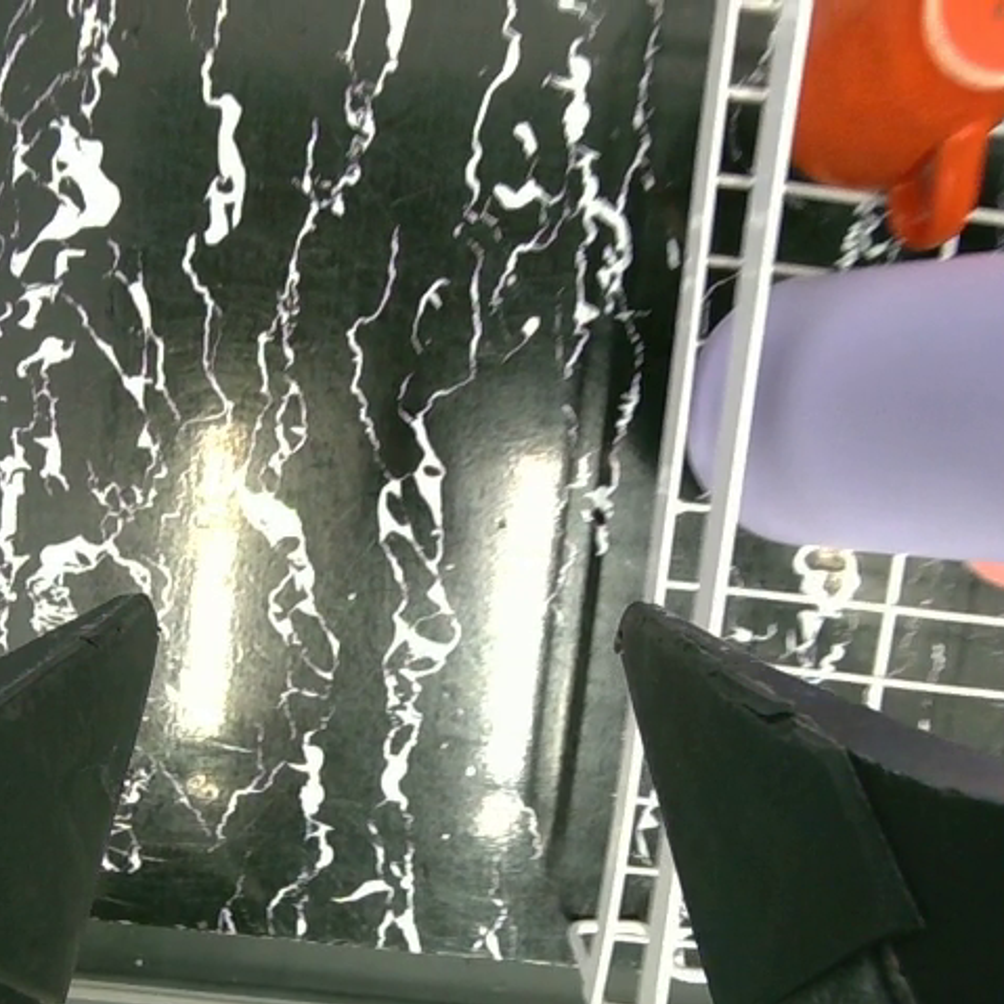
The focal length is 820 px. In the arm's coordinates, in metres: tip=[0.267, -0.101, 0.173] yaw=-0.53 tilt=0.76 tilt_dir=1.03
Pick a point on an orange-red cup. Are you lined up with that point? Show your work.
Orange-red cup: pixel (912, 82)
Where the gripper would land if it went straight down: (389, 514)
Error right in the picture ≈ 0.134 m
Error up in the picture ≈ 0.125 m
Picture right, in the arm's axes = (cos(yaw), sin(yaw)) = (cos(-0.53), sin(-0.53)) = (0.863, -0.506)
Picture up, in the arm's axes = (-sin(yaw), cos(yaw)) = (0.506, 0.863)
Move = error right * picture right + error up * picture up = 0.134 * (0.863, -0.506) + 0.125 * (0.506, 0.863) = (0.179, 0.040) m
Goal = tip + move = (0.267, -0.101) + (0.179, 0.040) = (0.446, -0.061) m
Distance to move = sqrt(0.179^2 + 0.040^2) = 0.183 m
Lined up (within 0.02 m)? 0.183 >= 0.02, so no
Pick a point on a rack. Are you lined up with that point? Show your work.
Rack: pixel (703, 598)
Where the gripper would land if it went straight down: (389, 514)
Error right in the picture ≈ 0.084 m
Error up in the picture ≈ -0.010 m
Picture right, in the arm's axes = (cos(yaw), sin(yaw)) = (cos(-0.53), sin(-0.53)) = (0.863, -0.506)
Picture up, in the arm's axes = (-sin(yaw), cos(yaw)) = (0.506, 0.863)
Move = error right * picture right + error up * picture up = 0.084 * (0.863, -0.506) + (-0.010) * (0.506, 0.863) = (0.067, -0.051) m
Goal = tip + move = (0.267, -0.101) + (0.067, -0.051) = (0.334, -0.152) m
Distance to move = sqrt(0.067^2 + (-0.051)^2) = 0.084 m
Lined up (within 0.02 m)? 0.084 >= 0.02, so no
